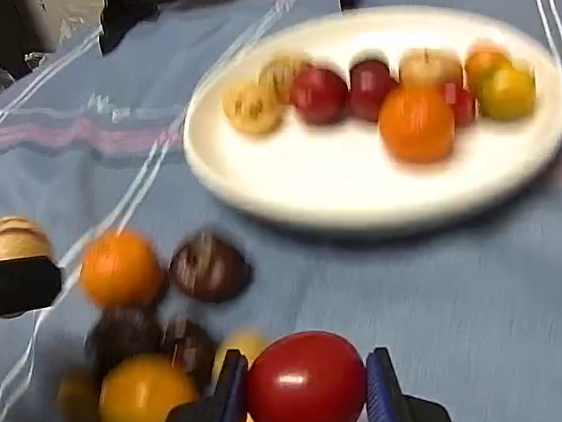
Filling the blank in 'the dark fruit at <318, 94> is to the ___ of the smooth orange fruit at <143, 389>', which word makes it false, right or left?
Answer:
Left.
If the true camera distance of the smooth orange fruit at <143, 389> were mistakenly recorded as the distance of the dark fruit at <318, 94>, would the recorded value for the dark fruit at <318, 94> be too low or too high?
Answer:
Too low.
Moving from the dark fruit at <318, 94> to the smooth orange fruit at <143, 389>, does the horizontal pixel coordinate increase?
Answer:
No.
